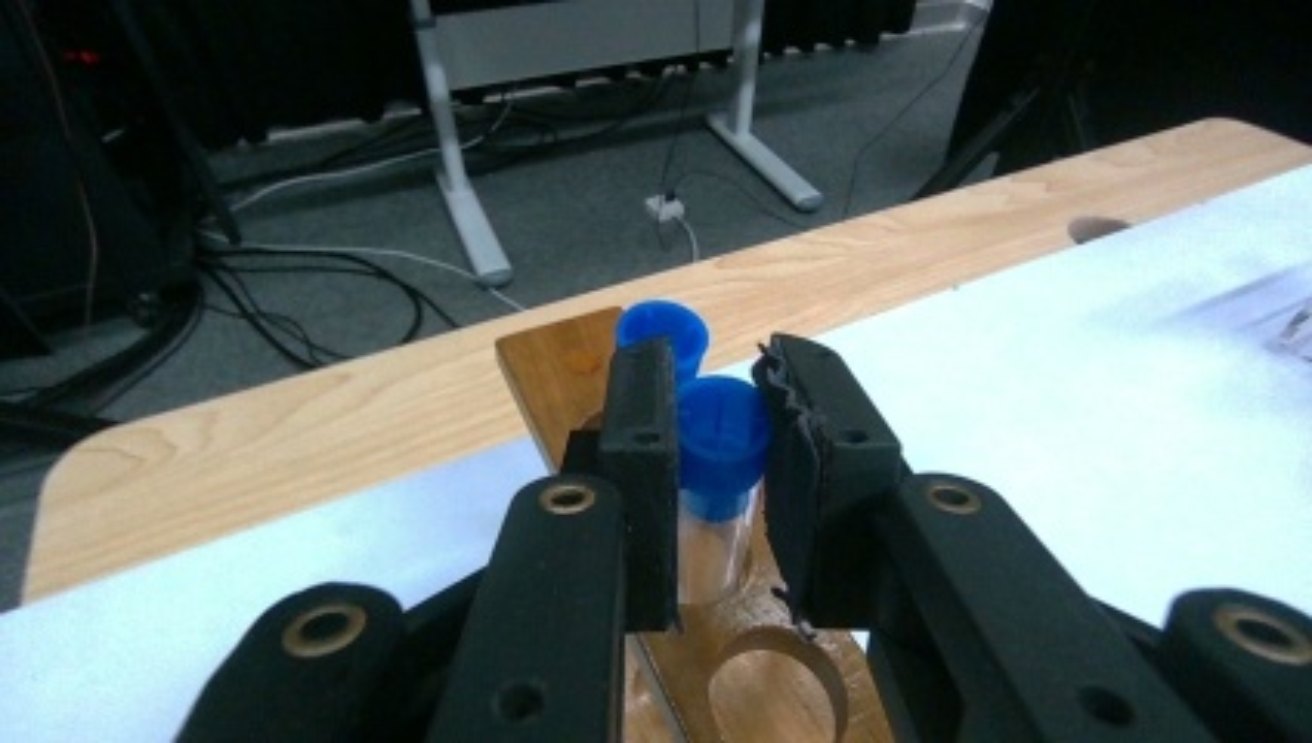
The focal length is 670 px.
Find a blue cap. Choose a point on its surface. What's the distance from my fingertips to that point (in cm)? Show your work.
Where the fingertips would meet: pixel (717, 411), depth ≈ 11.2 cm
Blue cap: pixel (722, 407), depth ≈ 9.5 cm
Forward = object depth − fingertip depth = 9.5 − 11.2 = -1.7 cm
Right of the fingertips ≈ -0.1 cm
Down from the fingertips ≈ -0.2 cm
Distance = √(forward² + right² + down²) = √((-1.7)² + (-0.1)² + (-0.2)²) = 1.7 cm
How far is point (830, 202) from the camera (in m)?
1.553
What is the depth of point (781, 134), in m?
1.810
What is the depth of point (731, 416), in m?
0.094
